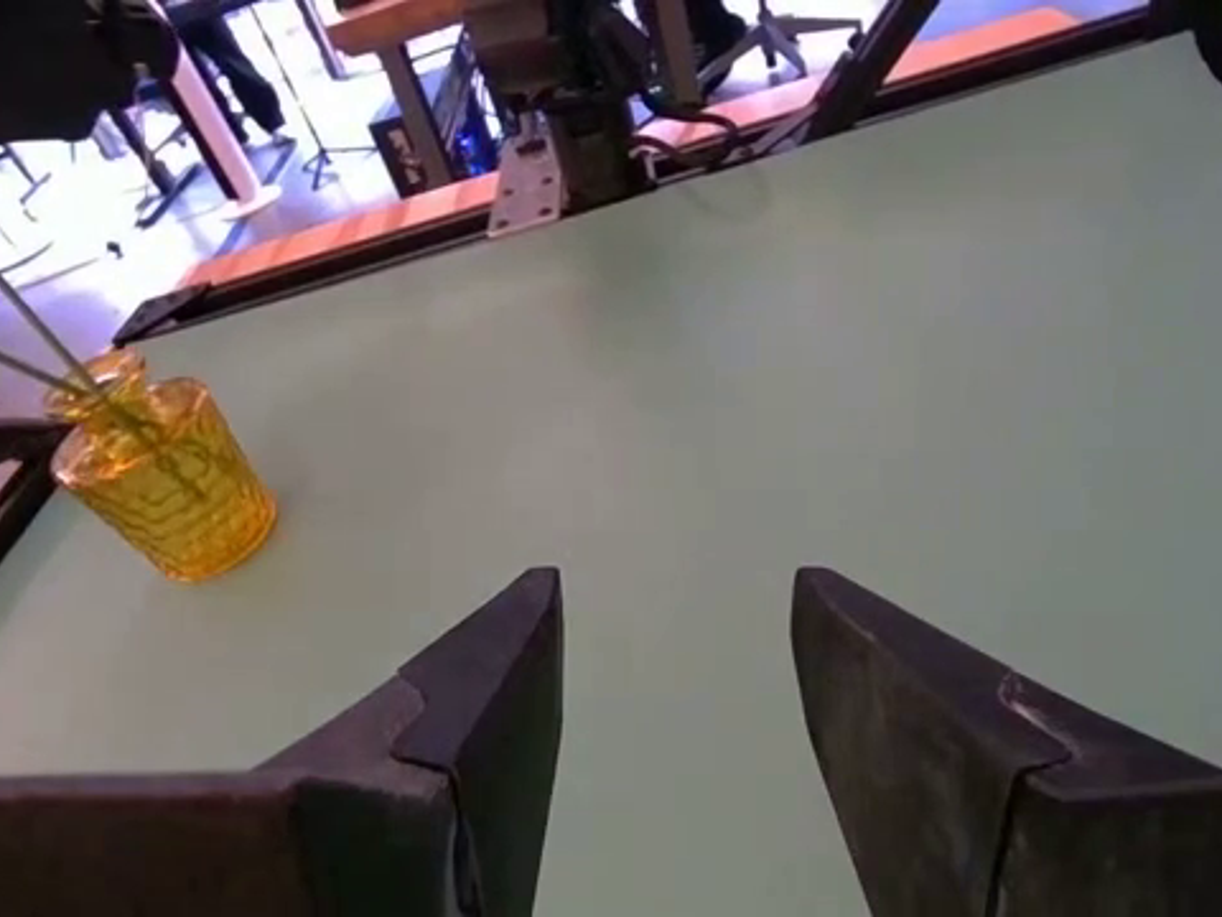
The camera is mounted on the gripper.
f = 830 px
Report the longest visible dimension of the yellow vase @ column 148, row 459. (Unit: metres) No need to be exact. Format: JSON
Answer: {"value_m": 0.10}
